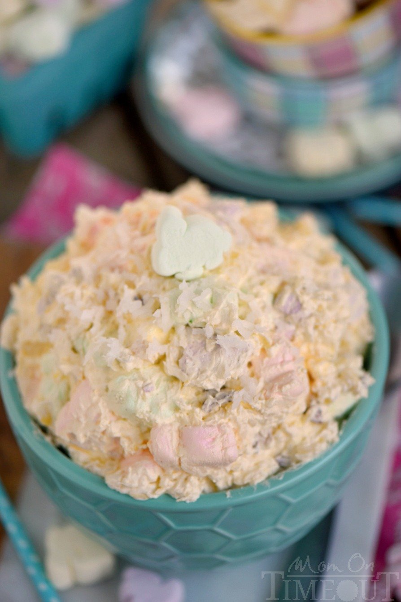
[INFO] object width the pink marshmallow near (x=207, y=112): 3.3 centimetres
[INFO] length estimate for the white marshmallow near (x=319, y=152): 3.3 centimetres
